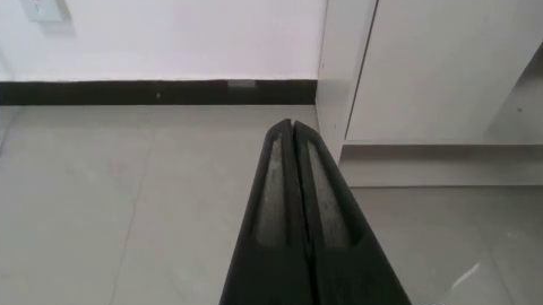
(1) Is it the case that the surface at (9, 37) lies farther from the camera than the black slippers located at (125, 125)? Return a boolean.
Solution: not found
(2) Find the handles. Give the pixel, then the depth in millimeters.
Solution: no handles in this image
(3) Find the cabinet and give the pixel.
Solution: (467, 43)
